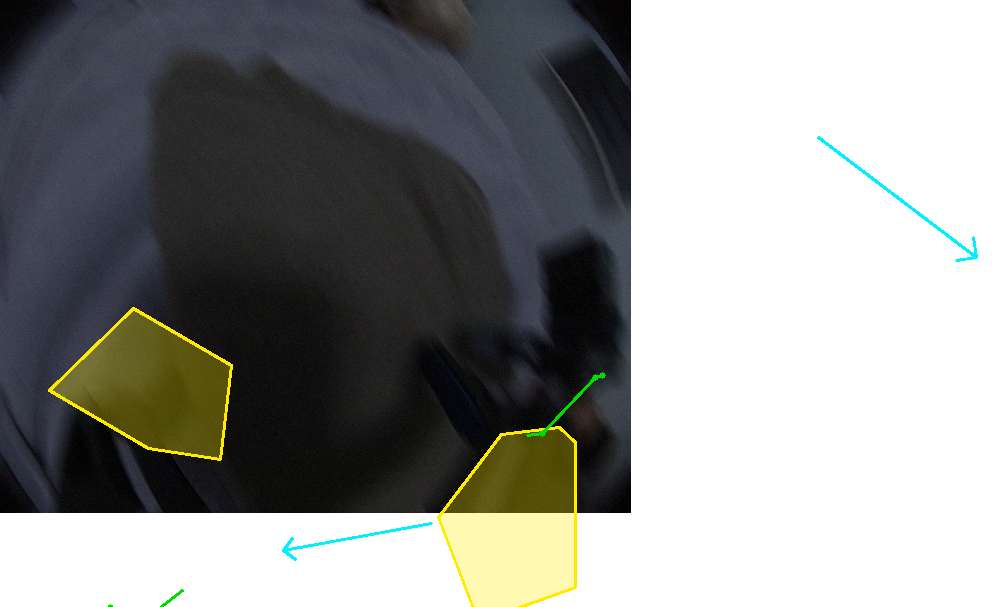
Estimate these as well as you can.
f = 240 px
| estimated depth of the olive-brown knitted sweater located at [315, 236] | 10 centimeters |
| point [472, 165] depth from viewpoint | 22 centimeters |
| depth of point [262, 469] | 7 centimeters |
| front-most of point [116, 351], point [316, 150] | Point [116, 351] |
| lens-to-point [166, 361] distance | 9 centimeters |
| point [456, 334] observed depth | 13 centimeters |
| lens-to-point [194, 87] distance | 8 centimeters |
